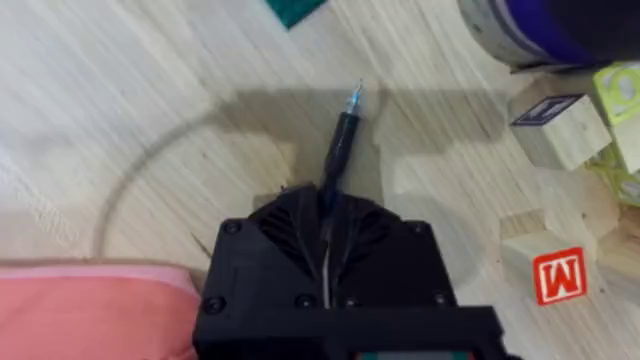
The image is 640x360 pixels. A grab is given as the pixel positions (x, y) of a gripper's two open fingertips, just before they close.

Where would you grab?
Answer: [[477, 264], [583, 244]]

